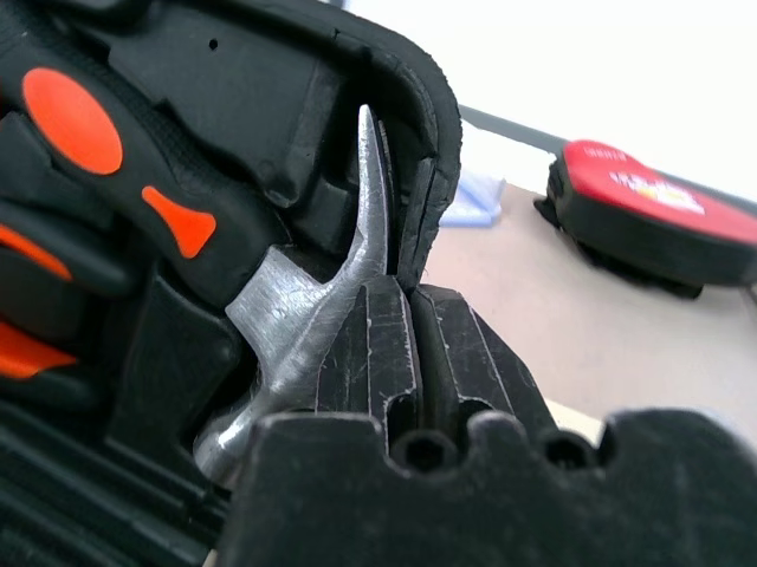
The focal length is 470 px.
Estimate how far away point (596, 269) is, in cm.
40.0
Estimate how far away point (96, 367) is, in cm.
15.4
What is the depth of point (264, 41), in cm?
12.0
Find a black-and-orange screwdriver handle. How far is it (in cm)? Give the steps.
Pixel: (214, 229)
Edges: (85, 184), (154, 109)
Apparent span = √((154 − 85)² + (184 − 109)²) = 102 px
Physical span ≈ 2.8 cm
Distance from the camera = focal length × physical span ÷ apparent span = 470 × 2.8 ÷ 102 = 12.9 cm
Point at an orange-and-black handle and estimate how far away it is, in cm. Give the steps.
Pixel: (40, 375)
Edges: (33, 401), (58, 349)
Apparent span = √((58 − 33)² + (401 − 349)²) = 58 px
Physical span ≈ 1.8 cm
Distance from the camera = focal length × physical span ÷ apparent span = 470 × 1.8 ÷ 58 = 14.6 cm
